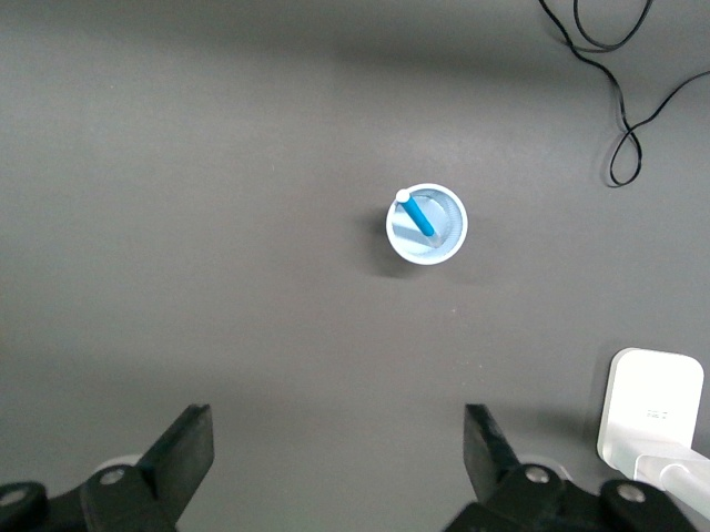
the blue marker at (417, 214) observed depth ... 492 millimetres
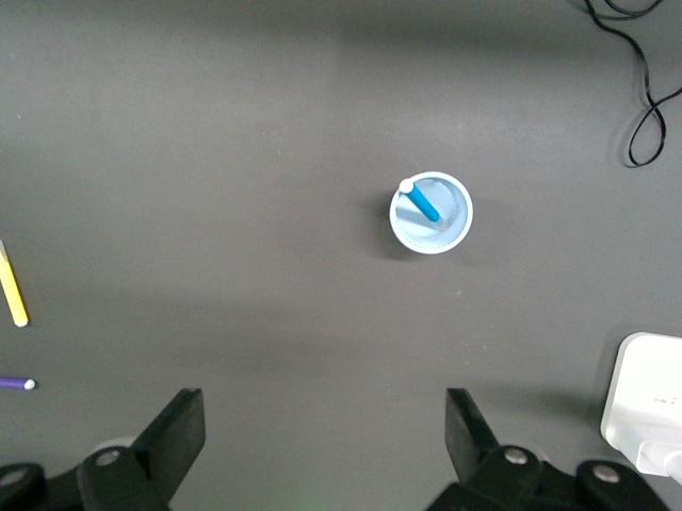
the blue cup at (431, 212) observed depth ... 486 millimetres
